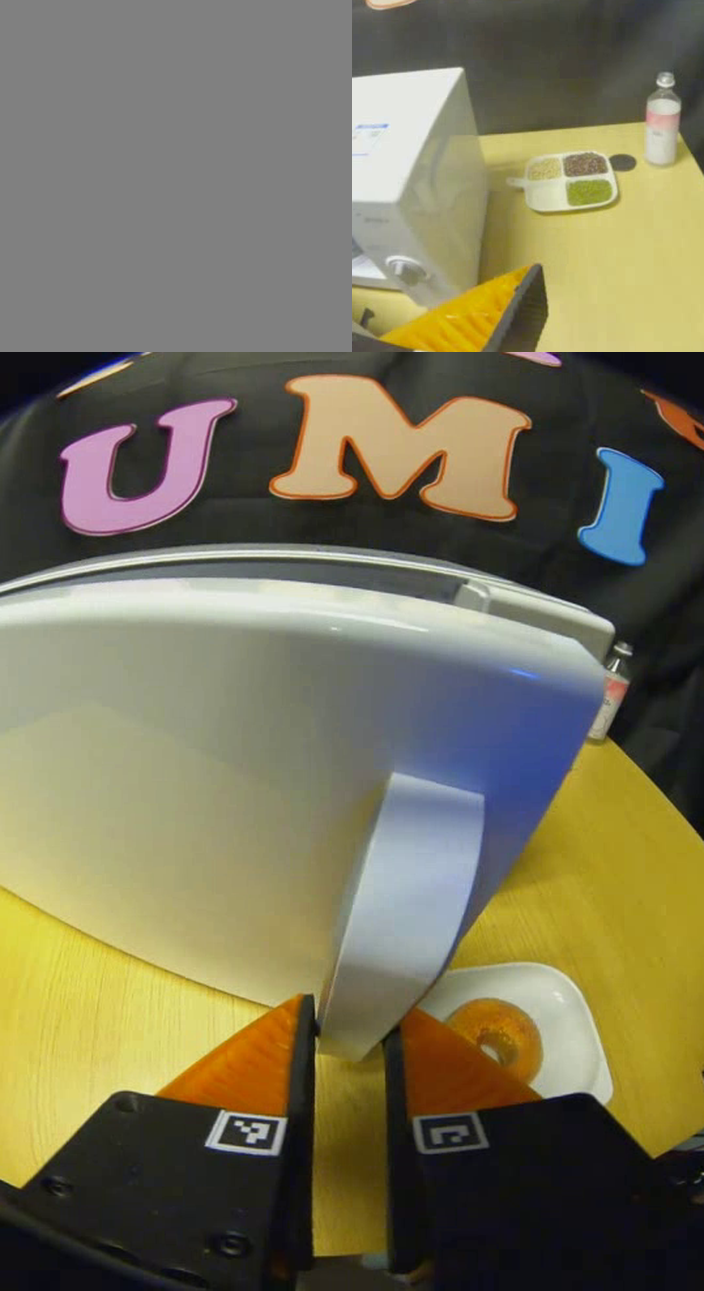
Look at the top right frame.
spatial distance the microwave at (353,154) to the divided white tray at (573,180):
38.7 cm
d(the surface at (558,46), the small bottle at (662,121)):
25.2 cm
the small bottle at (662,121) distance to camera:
58.0 cm
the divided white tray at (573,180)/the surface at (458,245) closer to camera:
The surface at (458,245)
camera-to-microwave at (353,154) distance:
38.1 cm
